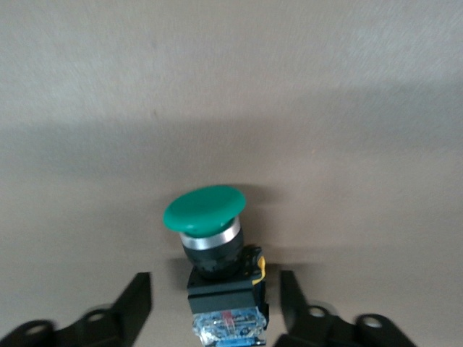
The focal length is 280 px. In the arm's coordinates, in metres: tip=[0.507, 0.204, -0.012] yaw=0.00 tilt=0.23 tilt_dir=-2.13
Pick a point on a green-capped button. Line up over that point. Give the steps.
Green-capped button: pixel (203, 212)
Going straight down, the gripper lands at: (216, 282)
Gap right in the image: about 0.002 m
Gap up in the image: about 0.056 m
Image right, in the arm's axes = (cos(yaw), sin(yaw)) = (cos(0.00), sin(0.00)) = (1.000, 0.000)
Image up, in the arm's axes = (-sin(yaw), cos(yaw)) = (0.000, 1.000)
Move = gap right * image right + gap up * image up = 0.002 * (1.000, 0.000) + 0.056 * (0.000, 1.000) = (0.002, 0.056) m
Goal = tip + move = (0.507, 0.204) + (0.002, 0.056) = (0.509, 0.260) m
Length of the move = sqrt(0.002^2 + 0.056^2) = 0.056 m
Lined up already (within 0.02 m)? 0.056 >= 0.02, so no
